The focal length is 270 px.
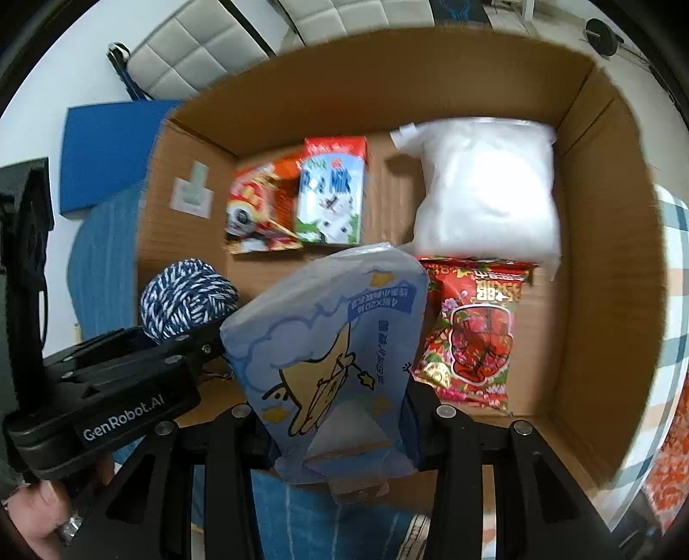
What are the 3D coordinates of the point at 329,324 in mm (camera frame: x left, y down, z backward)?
(3, 8, -68)

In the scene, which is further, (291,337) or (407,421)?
(407,421)

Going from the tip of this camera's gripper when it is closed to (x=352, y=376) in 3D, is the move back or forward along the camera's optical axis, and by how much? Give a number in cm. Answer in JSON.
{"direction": "back", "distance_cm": 4.6}

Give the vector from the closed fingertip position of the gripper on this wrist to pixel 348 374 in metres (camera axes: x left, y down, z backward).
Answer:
(-0.001, -0.010, 0.047)

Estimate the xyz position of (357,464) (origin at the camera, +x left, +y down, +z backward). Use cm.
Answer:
(-0.7, 7.2, -9.4)

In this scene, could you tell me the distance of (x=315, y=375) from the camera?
0.073m

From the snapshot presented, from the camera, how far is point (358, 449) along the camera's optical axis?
0.092 metres

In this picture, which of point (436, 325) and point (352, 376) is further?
point (436, 325)

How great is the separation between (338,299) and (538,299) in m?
0.194

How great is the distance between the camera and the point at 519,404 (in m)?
0.174

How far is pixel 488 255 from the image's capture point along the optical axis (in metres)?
0.158

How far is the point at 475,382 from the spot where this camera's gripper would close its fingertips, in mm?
107

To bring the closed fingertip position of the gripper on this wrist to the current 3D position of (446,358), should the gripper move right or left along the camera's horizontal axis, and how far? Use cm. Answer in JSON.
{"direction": "right", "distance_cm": 7.4}

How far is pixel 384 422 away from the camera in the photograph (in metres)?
0.091

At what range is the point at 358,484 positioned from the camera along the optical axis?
9.7 centimetres

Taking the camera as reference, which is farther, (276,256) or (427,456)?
(276,256)

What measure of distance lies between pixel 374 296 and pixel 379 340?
0.050ft

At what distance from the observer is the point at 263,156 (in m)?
0.243

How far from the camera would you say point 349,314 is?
0.070 meters

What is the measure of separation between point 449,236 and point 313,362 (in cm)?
13.0

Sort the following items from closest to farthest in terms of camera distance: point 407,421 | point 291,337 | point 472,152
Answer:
1. point 291,337
2. point 407,421
3. point 472,152

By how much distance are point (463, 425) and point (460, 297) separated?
11.7cm

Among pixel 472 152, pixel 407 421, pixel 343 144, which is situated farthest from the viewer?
pixel 343 144

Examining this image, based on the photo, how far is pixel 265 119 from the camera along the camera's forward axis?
19.1 cm

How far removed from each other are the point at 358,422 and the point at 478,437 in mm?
45

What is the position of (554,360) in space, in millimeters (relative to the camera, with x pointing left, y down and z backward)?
(-180, 59, -165)
